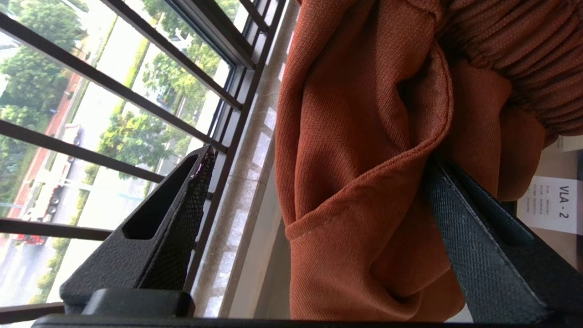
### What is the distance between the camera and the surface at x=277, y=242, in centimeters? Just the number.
88.0

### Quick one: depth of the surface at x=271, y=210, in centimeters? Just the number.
86.3

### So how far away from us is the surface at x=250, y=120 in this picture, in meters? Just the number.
0.882

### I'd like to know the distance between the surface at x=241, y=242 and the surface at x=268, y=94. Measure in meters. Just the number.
0.444

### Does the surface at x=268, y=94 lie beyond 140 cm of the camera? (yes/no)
no

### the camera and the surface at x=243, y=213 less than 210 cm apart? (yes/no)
yes

